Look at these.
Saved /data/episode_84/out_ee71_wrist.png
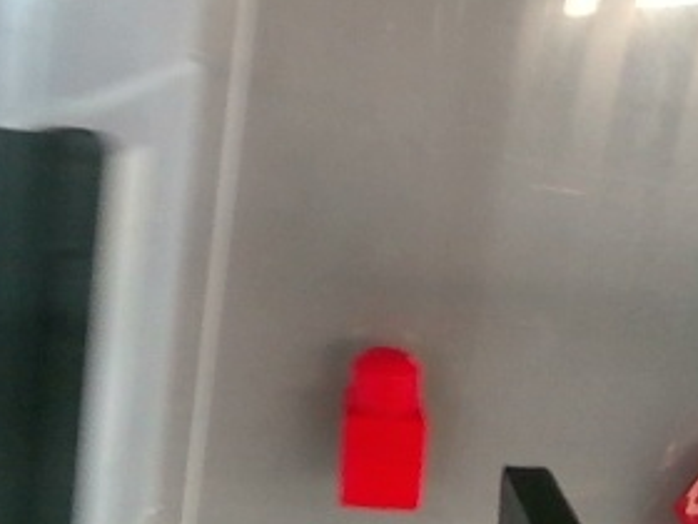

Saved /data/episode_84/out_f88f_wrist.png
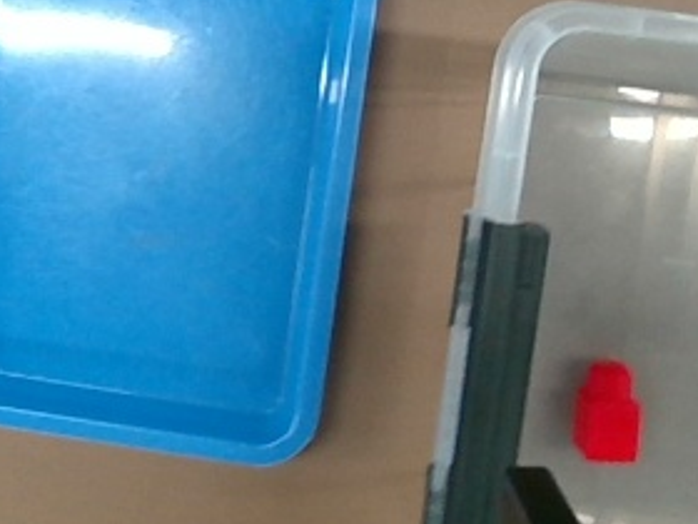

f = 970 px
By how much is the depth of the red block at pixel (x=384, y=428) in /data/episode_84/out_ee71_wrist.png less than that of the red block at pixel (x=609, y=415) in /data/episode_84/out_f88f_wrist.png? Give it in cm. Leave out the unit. 21.8
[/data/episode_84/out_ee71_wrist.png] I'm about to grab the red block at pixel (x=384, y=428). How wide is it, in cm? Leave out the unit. 3.2
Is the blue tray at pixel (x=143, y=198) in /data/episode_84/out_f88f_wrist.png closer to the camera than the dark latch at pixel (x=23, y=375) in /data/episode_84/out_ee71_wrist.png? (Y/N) N
